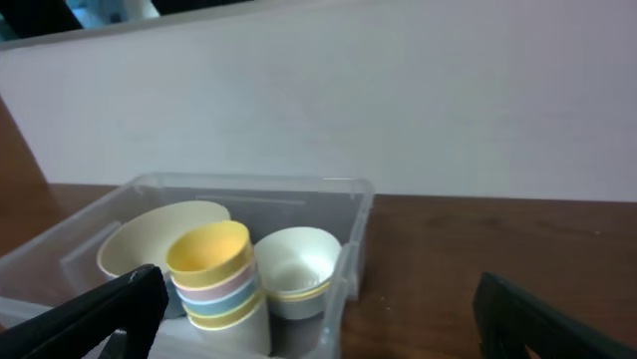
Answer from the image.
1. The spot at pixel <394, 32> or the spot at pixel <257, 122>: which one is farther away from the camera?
The spot at pixel <257, 122> lies farther out.
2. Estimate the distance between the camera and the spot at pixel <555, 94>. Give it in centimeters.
Approximately 48 cm.
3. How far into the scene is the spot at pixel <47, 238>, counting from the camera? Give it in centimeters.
The depth is 38 cm.
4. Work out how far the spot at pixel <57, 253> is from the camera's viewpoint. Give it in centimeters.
About 39 cm from the camera.
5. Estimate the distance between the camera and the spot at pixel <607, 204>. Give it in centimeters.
Its depth is about 53 cm.
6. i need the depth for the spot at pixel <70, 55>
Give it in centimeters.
That's 70 cm.
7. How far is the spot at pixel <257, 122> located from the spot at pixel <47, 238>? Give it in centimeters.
It's about 38 cm.
